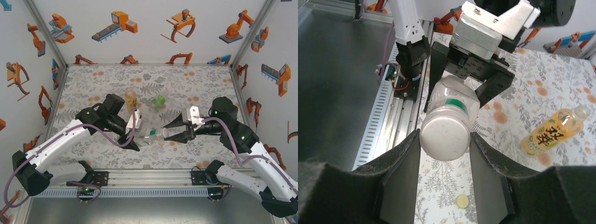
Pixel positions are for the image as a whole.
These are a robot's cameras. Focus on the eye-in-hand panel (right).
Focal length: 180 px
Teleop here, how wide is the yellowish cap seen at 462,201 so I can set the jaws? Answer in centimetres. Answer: Approximately 3.2cm
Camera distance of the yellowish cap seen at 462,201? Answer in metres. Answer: Approximately 0.437m
